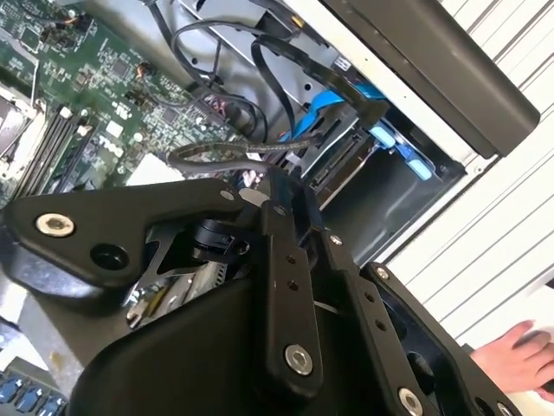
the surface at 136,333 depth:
6.4 centimeters.
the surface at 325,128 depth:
23.6 centimeters.
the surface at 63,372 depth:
6.2 centimeters.
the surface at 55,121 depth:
32.5 centimeters.
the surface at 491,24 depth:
30.9 centimeters.
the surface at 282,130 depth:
34.1 centimeters.
